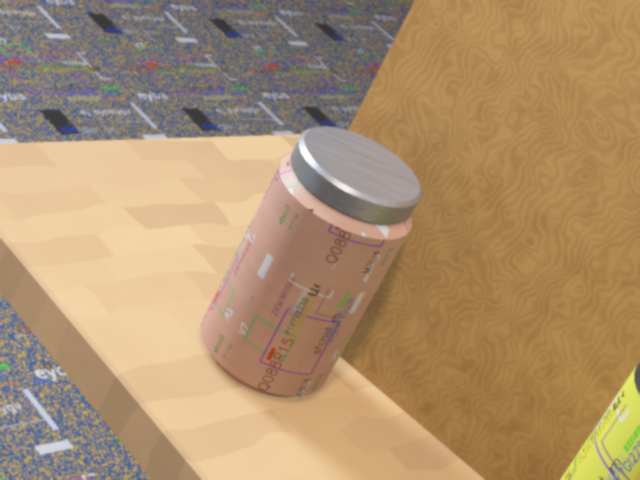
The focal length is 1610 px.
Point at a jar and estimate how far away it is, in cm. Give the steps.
Position in the image: (310, 262)
Opposite edges: (249, 387), (372, 141)
Size in pixels = √((372 − 249)² + (387 − 141)²) = 275 px
Real size ≈ 14.6 cm
Distance = focal length × real size ÷ size in pixels = 1610 × 14.6 ÷ 275 = 85.5 cm
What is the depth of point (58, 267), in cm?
87.7
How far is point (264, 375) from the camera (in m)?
0.849
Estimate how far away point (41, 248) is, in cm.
88.5
